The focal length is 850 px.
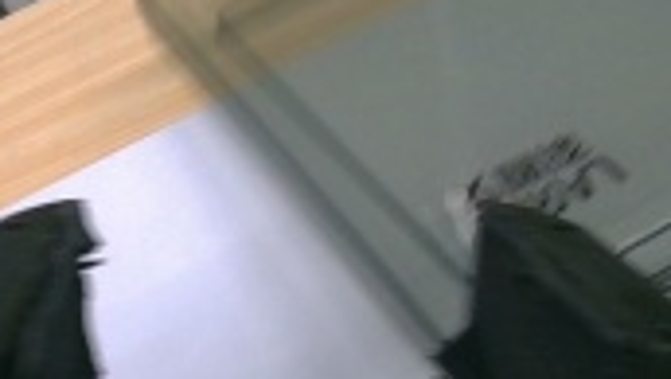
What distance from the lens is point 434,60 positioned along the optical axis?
0.200 meters

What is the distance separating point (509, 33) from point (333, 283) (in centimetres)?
7.6

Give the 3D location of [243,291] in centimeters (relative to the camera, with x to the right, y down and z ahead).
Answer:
(-1.8, 2.0, 16.5)

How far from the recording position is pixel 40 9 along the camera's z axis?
0.870 feet

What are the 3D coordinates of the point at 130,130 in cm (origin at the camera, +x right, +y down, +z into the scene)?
(-5.6, -1.6, 22.7)

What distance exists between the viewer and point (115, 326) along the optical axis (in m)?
0.162

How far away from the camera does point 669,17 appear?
20.2 centimetres

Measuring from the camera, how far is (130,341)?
0.159 metres

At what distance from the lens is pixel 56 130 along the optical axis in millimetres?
230

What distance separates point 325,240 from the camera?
172 mm

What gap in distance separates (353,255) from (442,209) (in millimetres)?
19

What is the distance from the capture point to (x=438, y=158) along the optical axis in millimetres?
179

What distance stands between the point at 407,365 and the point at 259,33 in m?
0.098

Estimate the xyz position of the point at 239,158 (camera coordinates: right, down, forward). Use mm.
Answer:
(-22, -7, 189)

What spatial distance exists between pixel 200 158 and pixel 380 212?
4.6 centimetres

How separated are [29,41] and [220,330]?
0.141m

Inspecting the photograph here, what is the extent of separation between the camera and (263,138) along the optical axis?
0.616 ft
